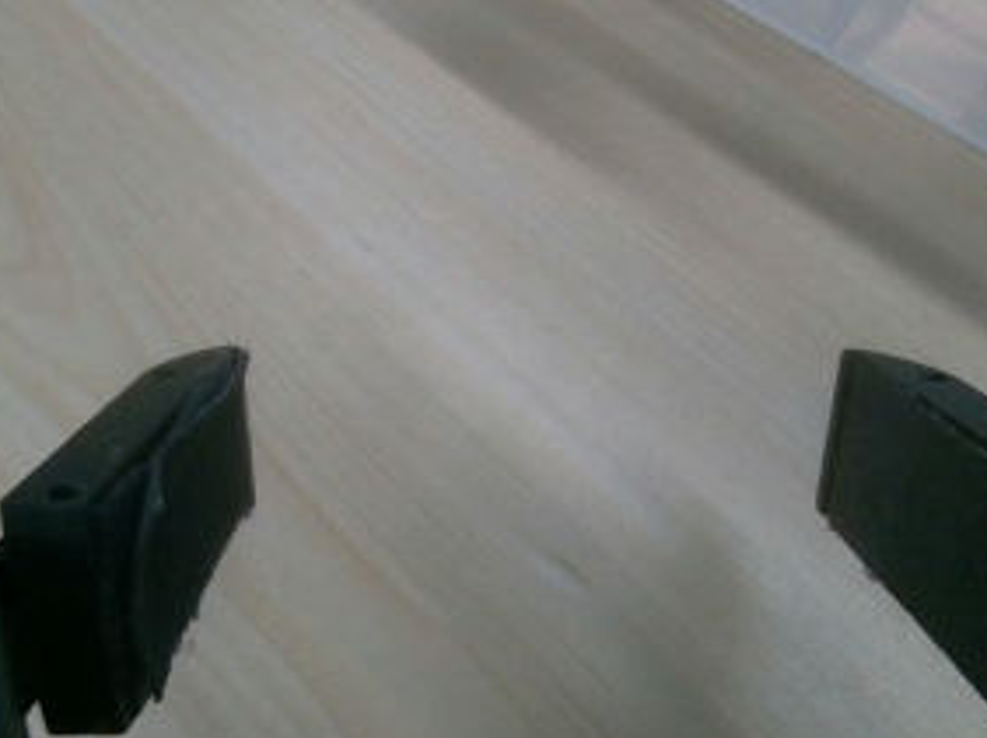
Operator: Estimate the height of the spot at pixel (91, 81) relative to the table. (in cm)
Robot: 0.0
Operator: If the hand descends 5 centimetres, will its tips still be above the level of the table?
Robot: no
